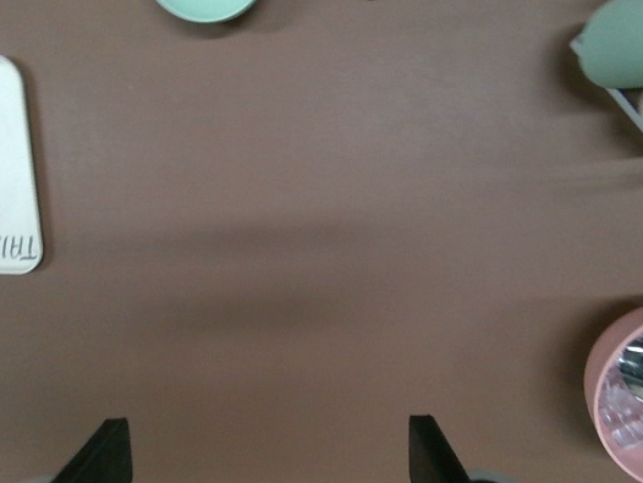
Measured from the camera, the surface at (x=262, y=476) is 613 millimeters away.
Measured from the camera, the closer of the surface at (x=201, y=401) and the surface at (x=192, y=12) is the surface at (x=192, y=12).
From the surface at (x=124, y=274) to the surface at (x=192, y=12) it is 316 millimeters.
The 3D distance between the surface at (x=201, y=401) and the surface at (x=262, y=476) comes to 129 millimeters.
